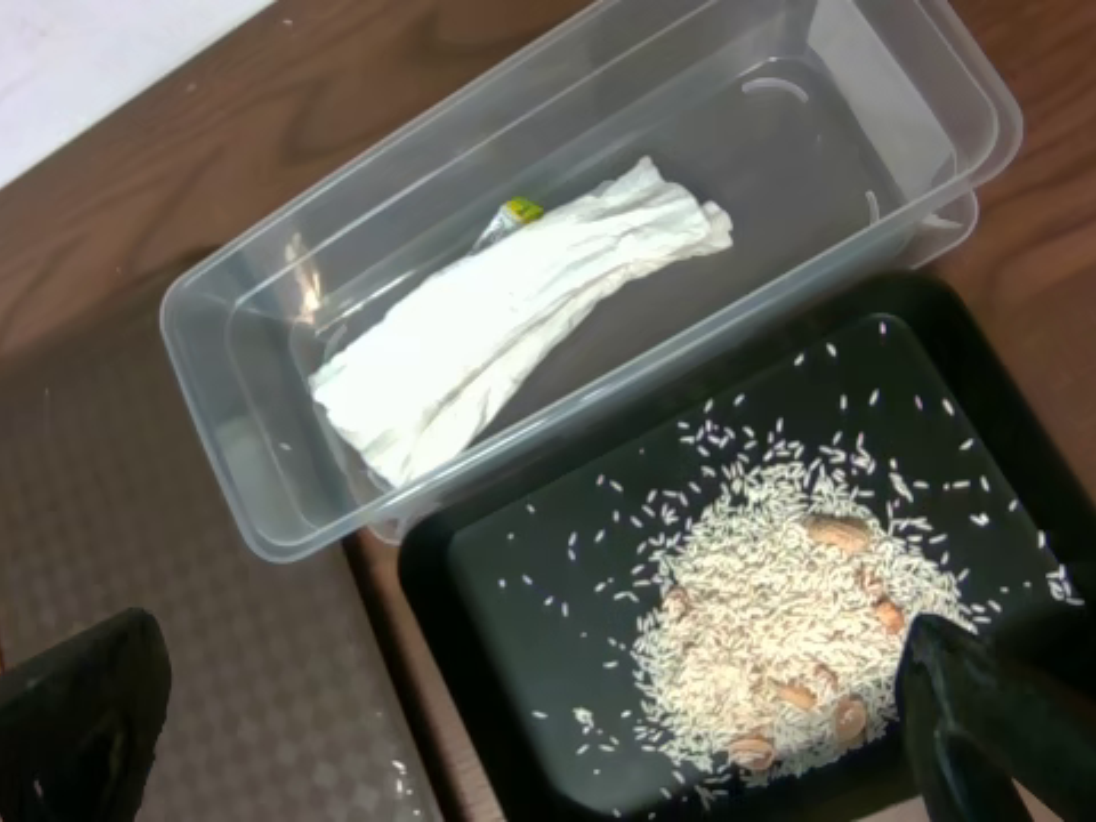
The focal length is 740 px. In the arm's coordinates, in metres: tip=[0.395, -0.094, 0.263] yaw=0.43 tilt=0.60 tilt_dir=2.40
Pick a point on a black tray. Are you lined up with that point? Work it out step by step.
Black tray: at (521, 651)
Spot straight below the gripper: (670, 549)
Offset right in the picture ~ -0.073 m
Offset up in the picture ~ -0.051 m
Picture right, in the arm's axes = (cos(yaw), sin(yaw)) = (cos(0.43), sin(0.43)) = (0.909, 0.417)
Picture up, in the arm's axes = (-sin(yaw), cos(yaw)) = (-0.417, 0.909)
Move = offset right * picture right + offset up * picture up = -0.073 * (0.909, 0.417) + (-0.051) * (-0.417, 0.909) = (-0.045, -0.077) m
Goal = tip + move = (0.395, -0.094) + (-0.045, -0.077) = (0.350, -0.171) m
Distance to move = sqrt((-0.045)**2 + (-0.077)**2) = 0.089 m
Lined up (within 0.02 m)? 0.089 >= 0.02, so no
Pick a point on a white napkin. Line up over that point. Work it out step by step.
White napkin: at (425, 377)
Spot straight below the gripper: (670, 549)
Offset right in the picture ~ -0.109 m
Offset up in the picture ~ 0.080 m
Picture right, in the arm's axes = (cos(yaw), sin(yaw)) = (cos(0.43), sin(0.43)) = (0.909, 0.417)
Picture up, in the arm's axes = (-sin(yaw), cos(yaw)) = (-0.417, 0.909)
Move = offset right * picture right + offset up * picture up = -0.109 * (0.909, 0.417) + 0.080 * (-0.417, 0.909) = (-0.132, 0.027) m
Goal = tip + move = (0.395, -0.094) + (-0.132, 0.027) = (0.263, -0.067) m
Distance to move = sqrt((-0.132)**2 + 0.027**2) = 0.135 m
Lined up before moving (within 0.02 m)? 0.135 >= 0.02, so no
